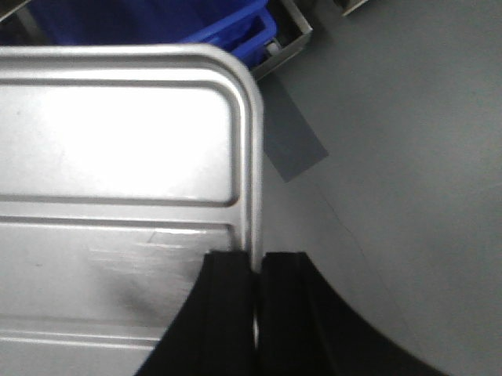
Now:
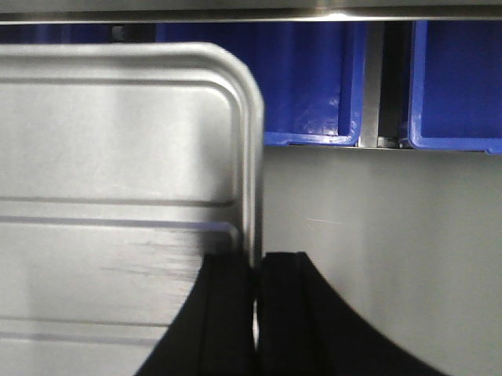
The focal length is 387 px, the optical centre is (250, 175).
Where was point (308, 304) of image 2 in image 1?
on the gripper
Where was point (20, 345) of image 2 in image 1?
[21, 344]
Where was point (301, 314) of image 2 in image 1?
on the gripper
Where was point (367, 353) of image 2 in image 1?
on the gripper
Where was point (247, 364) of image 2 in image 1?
on the gripper
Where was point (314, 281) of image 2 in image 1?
on the gripper
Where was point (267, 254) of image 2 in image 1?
on the gripper
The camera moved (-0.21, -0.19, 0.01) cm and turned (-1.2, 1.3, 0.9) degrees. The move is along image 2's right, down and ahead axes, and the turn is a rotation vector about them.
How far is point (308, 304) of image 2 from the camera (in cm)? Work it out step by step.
Match in image 1: it moves with the camera, so can't triangulate
Estimated depth ≈ 8.7 cm
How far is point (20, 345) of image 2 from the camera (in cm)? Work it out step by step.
Match in image 1: (21, 344)
Lens distortion: small
Without the rotation = (21, 344) rotated by (1.2, -1.3, -0.9) degrees = (14, 340)
Disparity in x = 14 - 20 = -6 px, too small to triangulate
Estimated depth ≈ 14.5 cm
